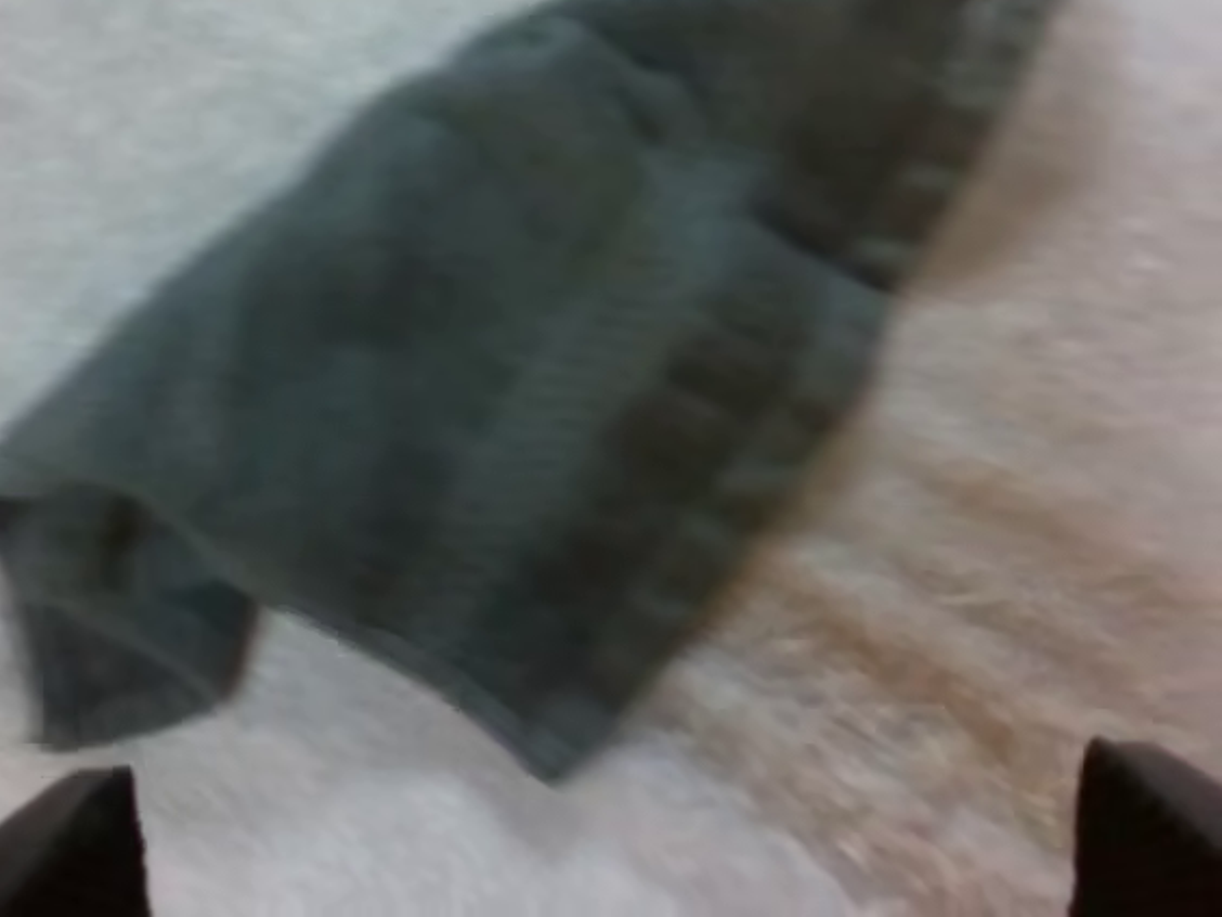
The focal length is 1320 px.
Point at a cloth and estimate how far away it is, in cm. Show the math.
Location: (477, 408)
Opposite edges: (381, 100), (769, 514)
Apparent span = √((769 - 381)² + (514 - 100)²) = 567 px
Physical span ≈ 14.5 cm
Distance from the camera = focal length × physical span / apparent span = 1320 × 14.5 / 567 = 33.8 cm
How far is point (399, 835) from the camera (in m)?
0.339
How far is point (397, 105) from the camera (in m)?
0.336
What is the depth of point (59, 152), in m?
0.349
